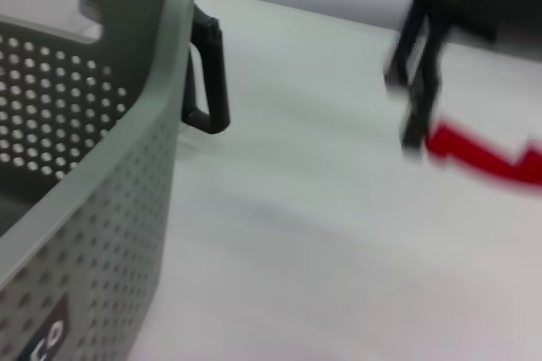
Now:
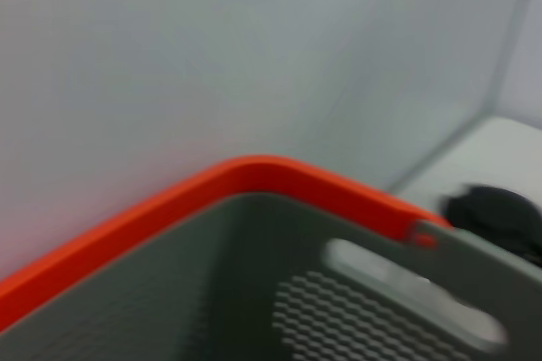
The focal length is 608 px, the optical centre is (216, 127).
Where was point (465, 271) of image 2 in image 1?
out of view
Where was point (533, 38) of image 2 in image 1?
out of view
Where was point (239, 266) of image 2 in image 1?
out of view
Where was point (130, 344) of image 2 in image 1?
out of view
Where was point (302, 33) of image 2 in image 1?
out of view
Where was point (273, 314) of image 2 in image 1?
out of view
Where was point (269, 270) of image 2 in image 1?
out of view
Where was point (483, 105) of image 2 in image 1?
out of view
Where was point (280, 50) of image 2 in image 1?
out of view
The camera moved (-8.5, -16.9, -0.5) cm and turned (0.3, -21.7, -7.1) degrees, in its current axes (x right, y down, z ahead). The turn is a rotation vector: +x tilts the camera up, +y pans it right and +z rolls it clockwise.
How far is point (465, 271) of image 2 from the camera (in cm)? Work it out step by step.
Same point in image 1: out of view, so can't triangulate
Estimated depth ≈ 33.3 cm
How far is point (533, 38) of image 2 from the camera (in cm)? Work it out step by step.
Same point in image 1: out of view, so can't triangulate
Estimated depth ≈ 77.1 cm
